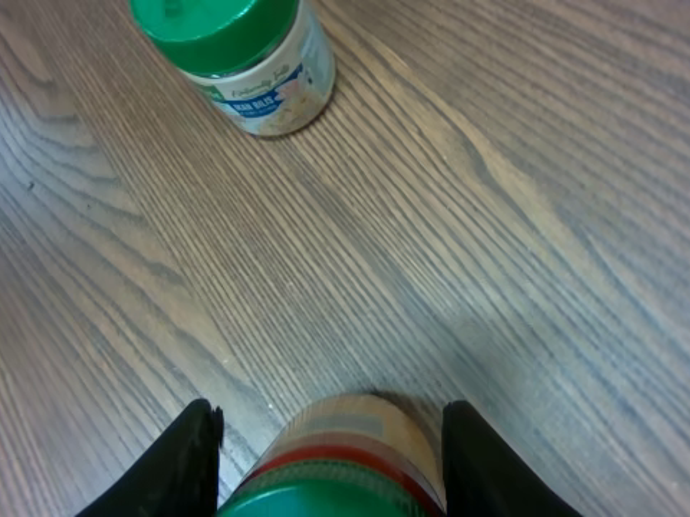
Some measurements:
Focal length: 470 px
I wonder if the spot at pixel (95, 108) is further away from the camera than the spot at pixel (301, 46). Yes.
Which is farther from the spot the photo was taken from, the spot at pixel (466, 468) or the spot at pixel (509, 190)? spot at pixel (509, 190)
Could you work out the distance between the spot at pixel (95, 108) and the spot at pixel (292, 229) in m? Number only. 0.166
